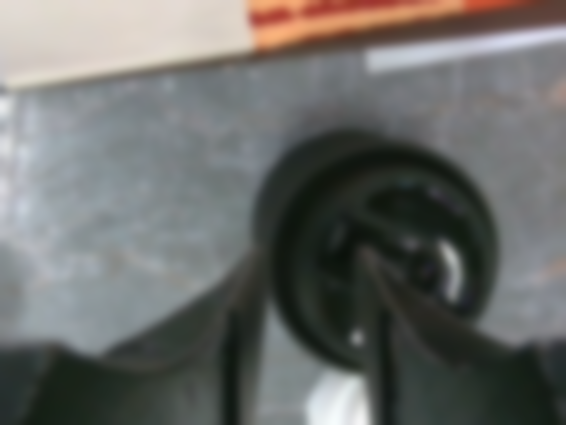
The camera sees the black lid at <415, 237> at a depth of 0.158 meters.
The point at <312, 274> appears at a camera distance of 0.153 meters.
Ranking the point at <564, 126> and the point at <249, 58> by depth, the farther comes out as the point at <564, 126>.
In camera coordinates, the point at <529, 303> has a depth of 0.259 meters.
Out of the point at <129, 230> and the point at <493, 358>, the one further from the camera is the point at <129, 230>.
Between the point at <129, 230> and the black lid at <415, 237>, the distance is 0.121 meters.
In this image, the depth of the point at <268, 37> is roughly 0.185 meters.
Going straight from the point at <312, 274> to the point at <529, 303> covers 0.171 meters.
